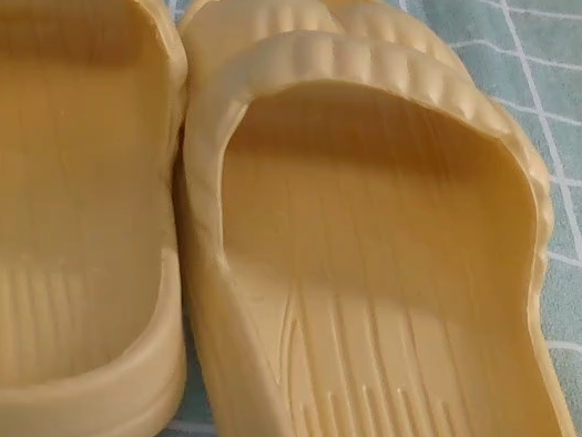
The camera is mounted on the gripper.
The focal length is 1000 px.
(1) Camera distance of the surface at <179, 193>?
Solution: Approximately 271 mm
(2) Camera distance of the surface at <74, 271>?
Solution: Approximately 251 mm
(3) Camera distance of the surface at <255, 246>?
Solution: Approximately 274 mm
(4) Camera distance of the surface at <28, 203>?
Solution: Approximately 267 mm
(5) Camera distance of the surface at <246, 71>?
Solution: Approximately 251 mm
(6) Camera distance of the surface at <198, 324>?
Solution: Approximately 253 mm
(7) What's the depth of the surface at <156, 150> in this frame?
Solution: Approximately 270 mm
